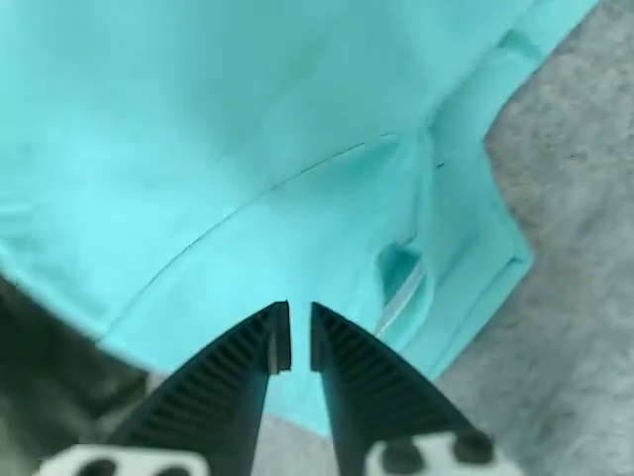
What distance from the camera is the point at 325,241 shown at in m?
0.177

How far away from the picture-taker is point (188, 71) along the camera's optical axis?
0.539ft

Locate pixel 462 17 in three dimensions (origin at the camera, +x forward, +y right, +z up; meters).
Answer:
(0.153, 0.050, 0.075)

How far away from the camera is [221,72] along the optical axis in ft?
0.538

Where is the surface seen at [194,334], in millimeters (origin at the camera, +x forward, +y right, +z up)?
(194, -52, -42)

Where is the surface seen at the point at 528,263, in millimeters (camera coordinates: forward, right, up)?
(175, 83, -10)

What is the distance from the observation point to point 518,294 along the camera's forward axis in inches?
7.08

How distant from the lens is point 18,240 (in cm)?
18.5

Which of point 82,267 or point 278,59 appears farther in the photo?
point 82,267

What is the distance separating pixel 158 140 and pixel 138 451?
125 millimetres

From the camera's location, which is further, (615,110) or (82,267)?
(82,267)

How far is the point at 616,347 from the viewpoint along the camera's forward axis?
0.601ft

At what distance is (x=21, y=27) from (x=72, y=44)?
20mm

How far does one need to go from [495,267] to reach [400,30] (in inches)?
3.75

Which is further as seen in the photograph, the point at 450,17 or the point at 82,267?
the point at 82,267

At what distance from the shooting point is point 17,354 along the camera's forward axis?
0.177m

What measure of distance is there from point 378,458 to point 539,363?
0.471 ft

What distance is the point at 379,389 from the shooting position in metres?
0.094

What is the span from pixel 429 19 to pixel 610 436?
7.49 inches

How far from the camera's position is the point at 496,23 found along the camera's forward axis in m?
0.153

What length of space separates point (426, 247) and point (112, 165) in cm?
12.4
